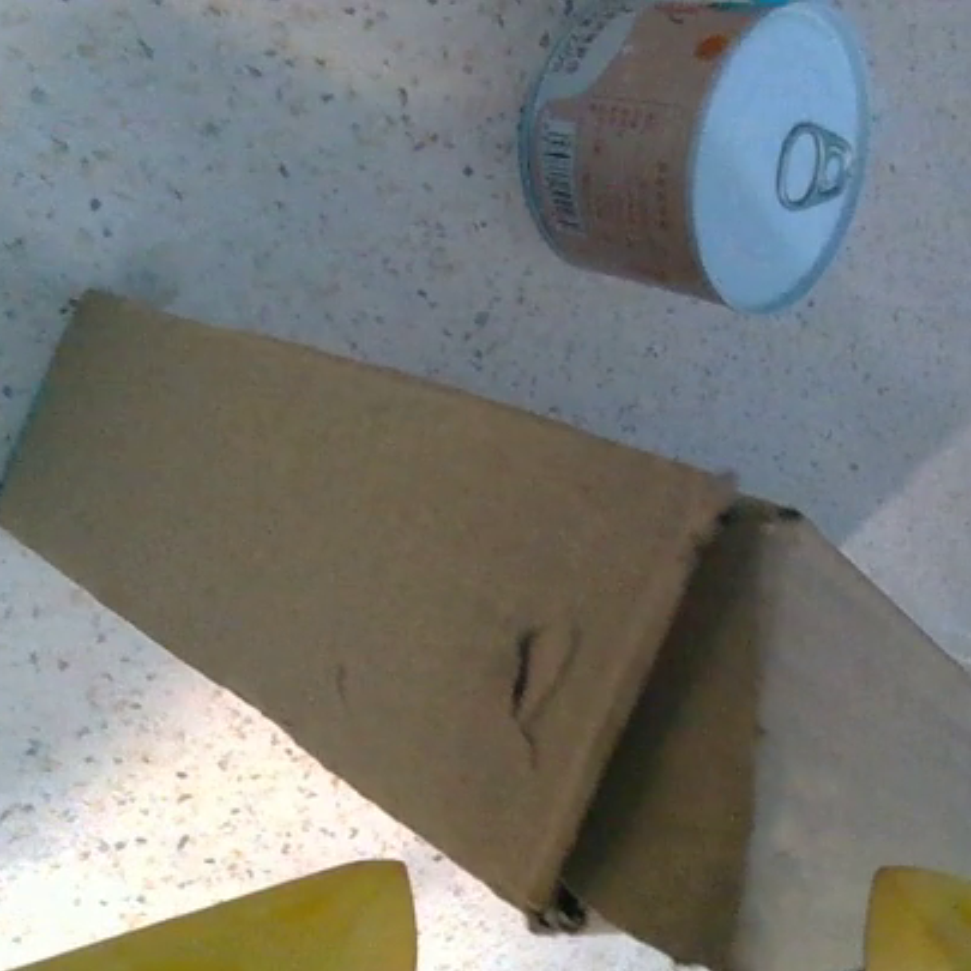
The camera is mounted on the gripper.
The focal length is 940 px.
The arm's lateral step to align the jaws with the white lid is 0.04m to the right.
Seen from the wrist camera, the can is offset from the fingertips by 0.01m to the right.
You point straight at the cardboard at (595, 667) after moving 0.00m to the left and 0.02m up.
